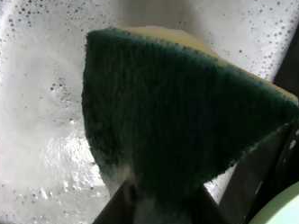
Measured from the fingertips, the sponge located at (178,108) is 3 cm away.
